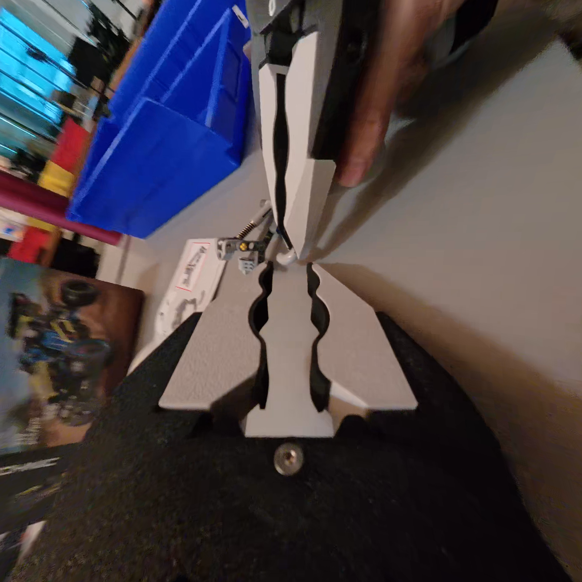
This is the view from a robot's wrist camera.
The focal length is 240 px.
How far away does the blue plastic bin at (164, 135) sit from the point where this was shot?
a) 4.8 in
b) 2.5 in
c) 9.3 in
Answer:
c
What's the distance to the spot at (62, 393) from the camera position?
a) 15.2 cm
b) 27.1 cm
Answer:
b
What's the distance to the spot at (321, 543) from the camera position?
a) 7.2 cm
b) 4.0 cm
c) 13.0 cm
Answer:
b
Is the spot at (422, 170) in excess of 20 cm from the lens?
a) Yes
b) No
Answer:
b
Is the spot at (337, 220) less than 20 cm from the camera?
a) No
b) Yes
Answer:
b
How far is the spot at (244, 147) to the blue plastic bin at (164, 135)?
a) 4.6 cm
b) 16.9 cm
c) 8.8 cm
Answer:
c
